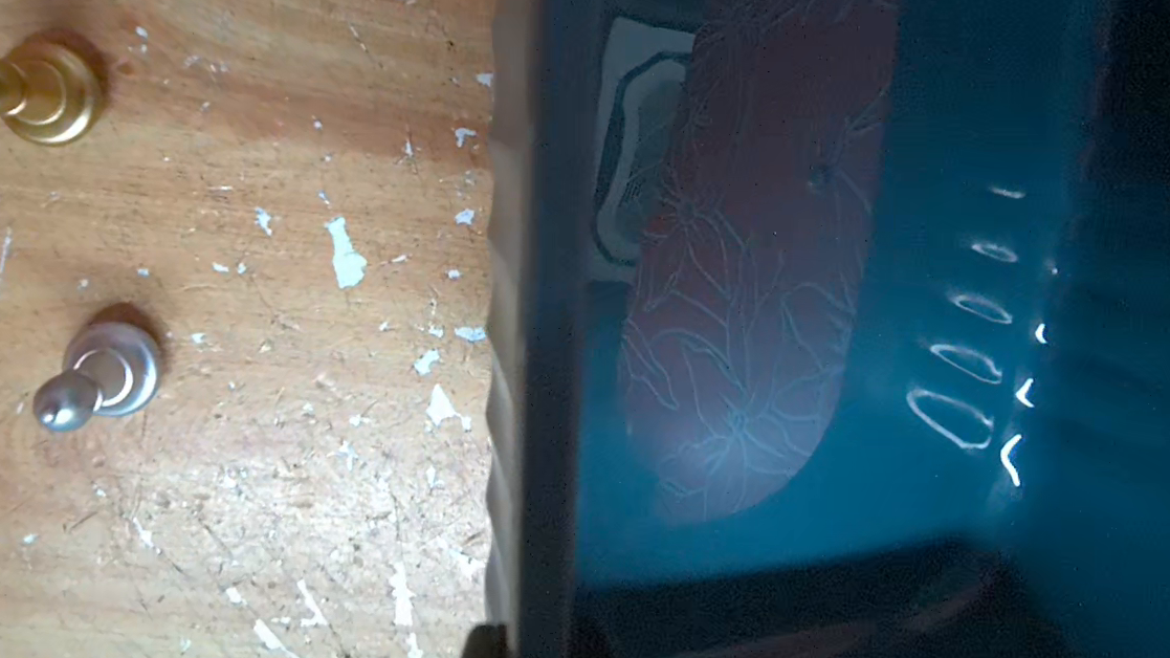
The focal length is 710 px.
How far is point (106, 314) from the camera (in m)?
0.205
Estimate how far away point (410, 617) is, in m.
0.231
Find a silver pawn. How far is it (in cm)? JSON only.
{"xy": [108, 380], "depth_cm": 19.3}
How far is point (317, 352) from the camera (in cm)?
21.5
